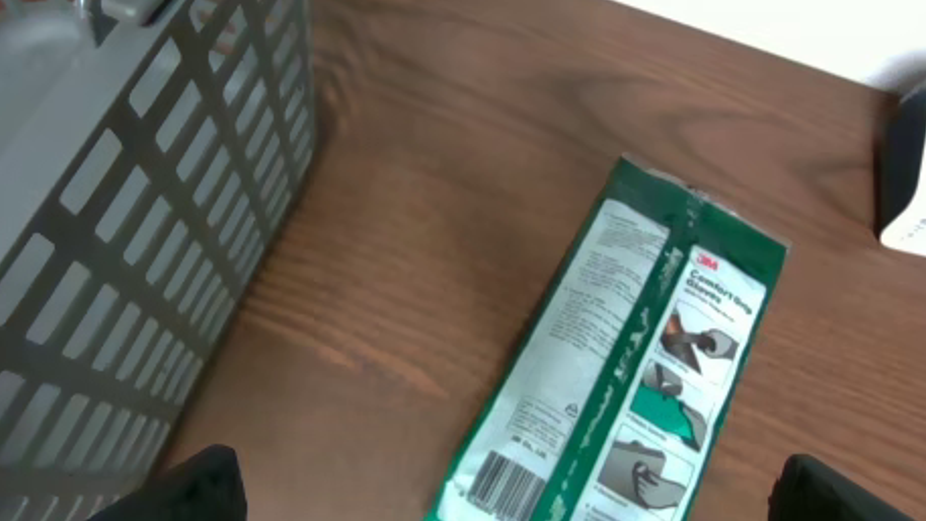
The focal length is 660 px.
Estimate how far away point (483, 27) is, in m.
0.522
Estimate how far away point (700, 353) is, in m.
0.428
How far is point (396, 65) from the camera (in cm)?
49.9
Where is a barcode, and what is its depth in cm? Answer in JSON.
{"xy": [505, 483], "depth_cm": 36.8}
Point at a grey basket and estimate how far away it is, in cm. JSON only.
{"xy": [73, 280], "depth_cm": 21.0}
